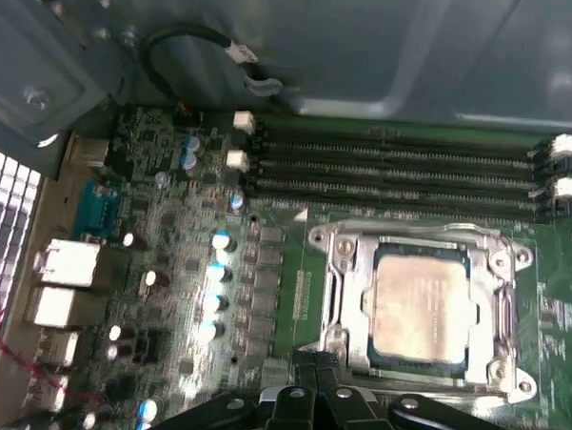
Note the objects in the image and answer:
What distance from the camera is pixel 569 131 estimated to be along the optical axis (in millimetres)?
182

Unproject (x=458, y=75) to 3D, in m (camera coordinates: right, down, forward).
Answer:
(0.072, -0.058, 0.156)

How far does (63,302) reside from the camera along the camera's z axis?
0.155 meters

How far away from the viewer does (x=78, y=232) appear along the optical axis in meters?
0.180

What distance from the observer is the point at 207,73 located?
0.574 feet

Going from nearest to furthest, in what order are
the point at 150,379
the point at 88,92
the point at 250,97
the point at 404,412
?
1. the point at 404,412
2. the point at 88,92
3. the point at 150,379
4. the point at 250,97

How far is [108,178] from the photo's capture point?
195 millimetres

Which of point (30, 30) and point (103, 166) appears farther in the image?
point (103, 166)

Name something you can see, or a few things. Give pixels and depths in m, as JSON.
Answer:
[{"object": "motherboard", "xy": [177, 276], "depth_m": 0.182}]

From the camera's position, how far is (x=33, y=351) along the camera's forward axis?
0.522 feet

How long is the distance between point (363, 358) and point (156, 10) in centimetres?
16.1

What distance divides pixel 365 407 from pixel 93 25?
15.7cm

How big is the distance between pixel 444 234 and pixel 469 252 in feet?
0.043

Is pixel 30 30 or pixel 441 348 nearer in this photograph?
pixel 30 30

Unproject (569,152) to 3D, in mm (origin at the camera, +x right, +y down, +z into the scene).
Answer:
(127, -28, 166)

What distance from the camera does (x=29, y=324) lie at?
156mm

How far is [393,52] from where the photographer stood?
15.0 cm

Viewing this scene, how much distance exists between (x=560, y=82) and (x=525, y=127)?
0.112ft
